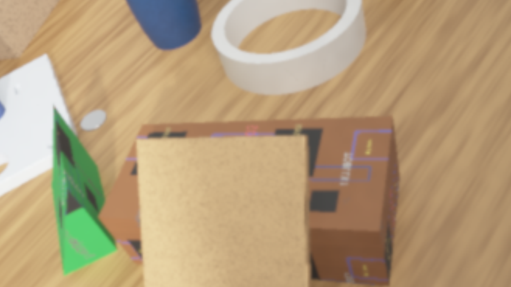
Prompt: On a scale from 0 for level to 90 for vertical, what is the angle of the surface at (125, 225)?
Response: 88°

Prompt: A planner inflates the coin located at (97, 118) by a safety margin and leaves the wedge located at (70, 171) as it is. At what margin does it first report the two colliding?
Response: 35 mm

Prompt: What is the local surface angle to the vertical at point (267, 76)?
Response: 0°

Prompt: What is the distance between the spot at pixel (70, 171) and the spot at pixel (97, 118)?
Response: 103 mm

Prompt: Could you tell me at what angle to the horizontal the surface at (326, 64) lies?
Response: 90°

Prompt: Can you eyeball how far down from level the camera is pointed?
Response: 44°

